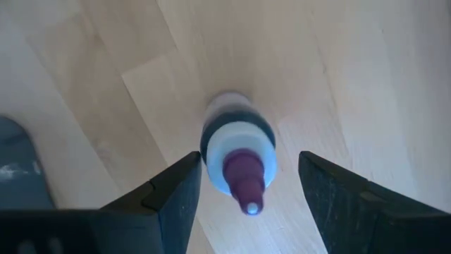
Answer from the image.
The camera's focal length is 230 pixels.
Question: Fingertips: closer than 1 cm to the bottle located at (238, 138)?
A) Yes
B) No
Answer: B)

